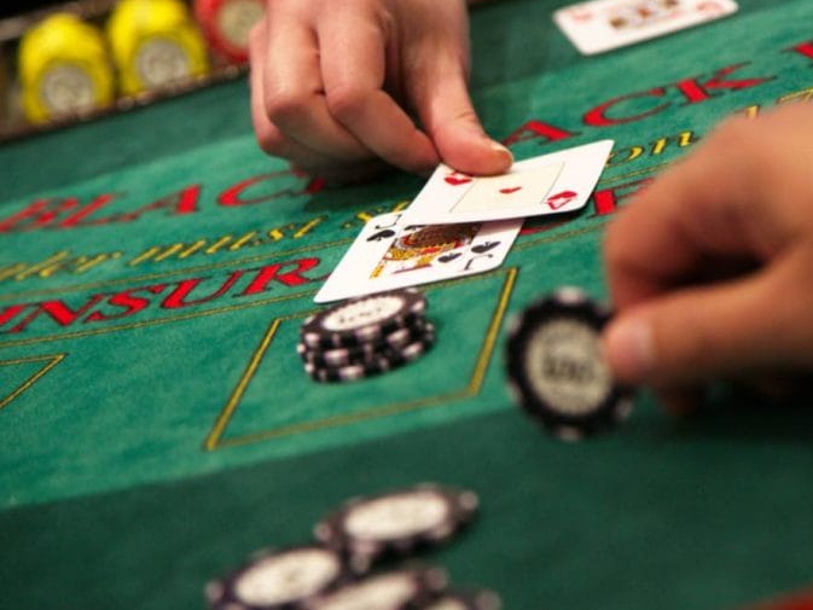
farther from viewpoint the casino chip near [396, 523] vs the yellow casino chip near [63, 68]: the yellow casino chip
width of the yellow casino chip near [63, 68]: 3.9 centimetres
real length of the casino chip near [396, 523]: 3.4 centimetres
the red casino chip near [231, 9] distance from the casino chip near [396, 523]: 44.4 centimetres
